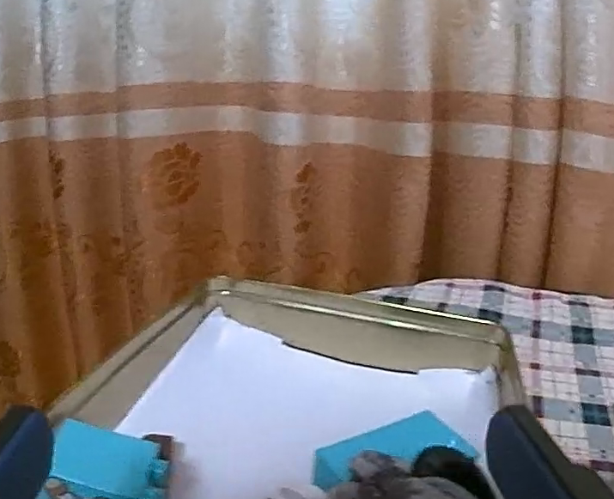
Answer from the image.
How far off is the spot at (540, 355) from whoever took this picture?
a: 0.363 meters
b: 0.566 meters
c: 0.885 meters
a
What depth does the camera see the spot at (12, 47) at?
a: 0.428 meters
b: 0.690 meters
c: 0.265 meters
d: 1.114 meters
b
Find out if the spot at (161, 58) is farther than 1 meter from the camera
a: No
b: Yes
a
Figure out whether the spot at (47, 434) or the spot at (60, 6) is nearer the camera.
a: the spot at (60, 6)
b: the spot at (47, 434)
b
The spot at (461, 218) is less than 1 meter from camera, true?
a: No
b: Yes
b
